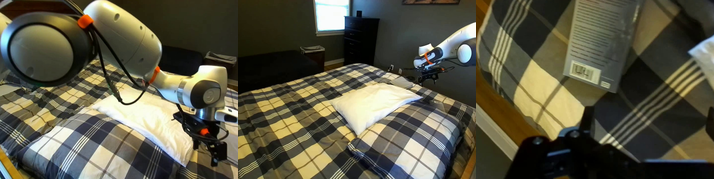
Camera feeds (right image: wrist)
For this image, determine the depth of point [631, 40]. 337mm
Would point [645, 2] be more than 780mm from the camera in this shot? no
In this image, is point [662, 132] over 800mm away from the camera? no
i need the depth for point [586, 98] 420mm
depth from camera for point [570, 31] 367mm
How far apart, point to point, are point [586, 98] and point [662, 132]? 161mm
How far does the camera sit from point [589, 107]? 153mm
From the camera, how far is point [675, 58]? 321mm
